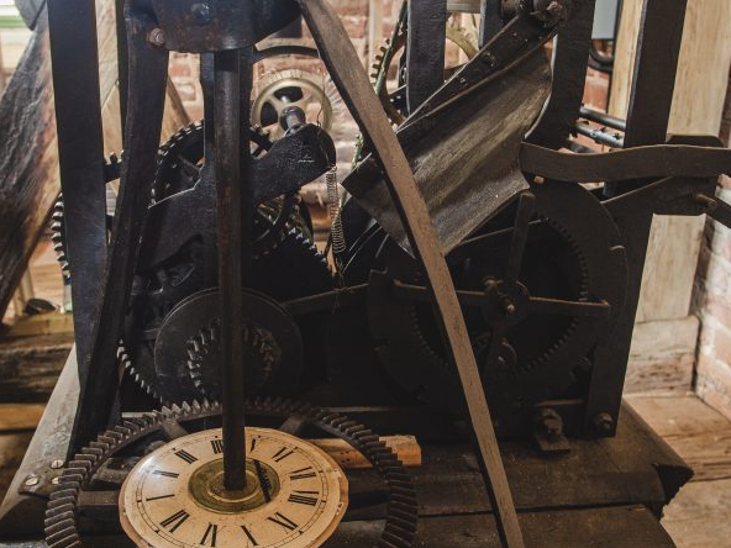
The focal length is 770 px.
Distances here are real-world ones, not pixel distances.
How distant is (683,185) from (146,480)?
0.99 meters

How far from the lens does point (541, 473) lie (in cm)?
140

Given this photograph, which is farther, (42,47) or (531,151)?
(42,47)

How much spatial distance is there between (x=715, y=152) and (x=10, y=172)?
1678 mm

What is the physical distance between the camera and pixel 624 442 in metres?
1.49

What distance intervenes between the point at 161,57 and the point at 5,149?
1.25 meters

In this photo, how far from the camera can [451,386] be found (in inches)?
54.9

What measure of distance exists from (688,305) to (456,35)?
1151 mm

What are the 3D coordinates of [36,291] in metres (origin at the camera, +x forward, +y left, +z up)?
(4.08, 1.80, -0.10)

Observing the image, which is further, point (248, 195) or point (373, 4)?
point (373, 4)

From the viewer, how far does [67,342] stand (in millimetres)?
2141

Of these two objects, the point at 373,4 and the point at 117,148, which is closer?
the point at 117,148

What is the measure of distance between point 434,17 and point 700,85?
1242 millimetres

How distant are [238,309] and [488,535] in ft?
1.94

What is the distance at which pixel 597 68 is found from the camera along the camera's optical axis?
8.69 feet

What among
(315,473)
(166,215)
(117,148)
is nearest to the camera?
(315,473)

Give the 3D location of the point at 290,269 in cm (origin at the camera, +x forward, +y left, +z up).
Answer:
(140, 14, 1)

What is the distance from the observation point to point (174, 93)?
116 inches

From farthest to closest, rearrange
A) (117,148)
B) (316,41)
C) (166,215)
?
(117,148) > (166,215) > (316,41)

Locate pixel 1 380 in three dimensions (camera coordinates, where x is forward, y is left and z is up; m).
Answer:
(2.13, 1.03, -0.30)

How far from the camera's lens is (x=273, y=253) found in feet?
4.53

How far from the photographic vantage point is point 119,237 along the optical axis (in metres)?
1.06

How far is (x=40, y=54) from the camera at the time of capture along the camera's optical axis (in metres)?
1.93
